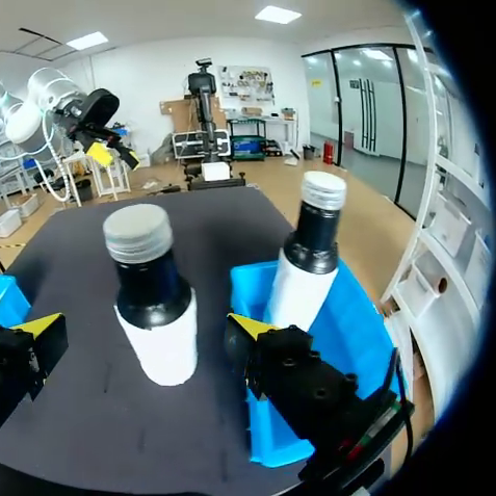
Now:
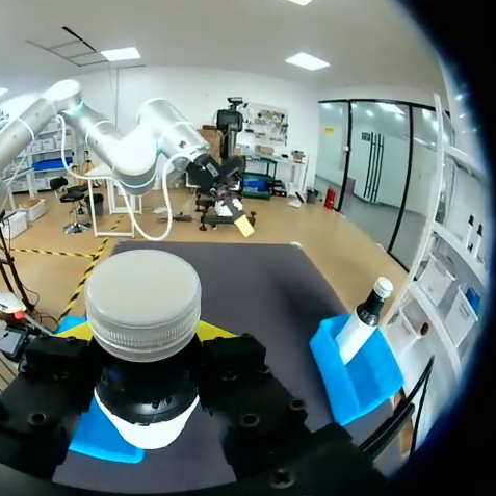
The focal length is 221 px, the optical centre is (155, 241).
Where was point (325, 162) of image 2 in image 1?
[318, 117]
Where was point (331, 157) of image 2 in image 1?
[322, 111]
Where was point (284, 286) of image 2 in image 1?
[216, 229]
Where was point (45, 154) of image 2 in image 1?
hidden
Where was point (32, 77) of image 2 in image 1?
[8, 81]
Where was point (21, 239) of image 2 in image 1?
[16, 235]
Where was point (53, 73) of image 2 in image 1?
[23, 72]
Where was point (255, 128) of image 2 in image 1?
[239, 90]
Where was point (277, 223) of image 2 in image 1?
[270, 182]
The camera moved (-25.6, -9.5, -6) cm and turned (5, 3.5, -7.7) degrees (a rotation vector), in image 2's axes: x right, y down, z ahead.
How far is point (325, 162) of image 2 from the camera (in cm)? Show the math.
In image 1: (318, 117)
Lens distortion: too large to triangulate
Depth ~ 346.7 cm
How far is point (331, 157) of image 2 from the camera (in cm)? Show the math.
In image 1: (322, 111)
Lens distortion: too large to triangulate
Depth ~ 325.0 cm
